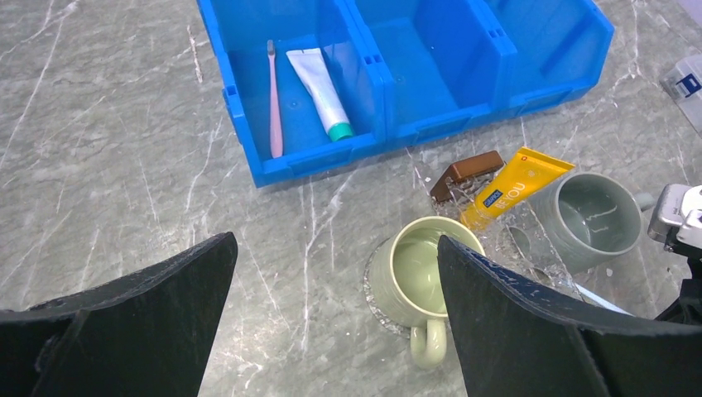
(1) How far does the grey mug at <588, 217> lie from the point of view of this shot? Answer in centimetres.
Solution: 42.6 centimetres
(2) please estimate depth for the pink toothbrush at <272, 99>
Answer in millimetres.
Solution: 461 millimetres
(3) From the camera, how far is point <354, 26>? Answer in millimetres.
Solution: 387 millimetres
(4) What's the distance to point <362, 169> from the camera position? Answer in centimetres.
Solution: 44.8 centimetres
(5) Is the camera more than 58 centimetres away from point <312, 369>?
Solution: nope
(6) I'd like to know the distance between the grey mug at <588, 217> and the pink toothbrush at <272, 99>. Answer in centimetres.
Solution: 41.6 centimetres
